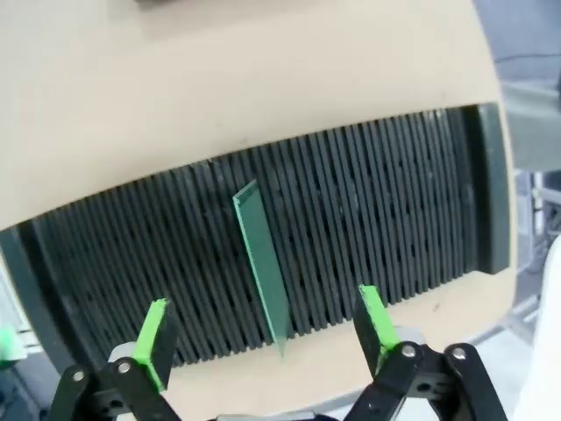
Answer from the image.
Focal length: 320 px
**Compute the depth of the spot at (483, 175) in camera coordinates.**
261 millimeters.

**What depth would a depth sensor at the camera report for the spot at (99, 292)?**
246 millimeters.

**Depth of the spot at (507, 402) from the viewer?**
1007 millimeters.

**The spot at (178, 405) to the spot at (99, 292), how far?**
162 millimeters.

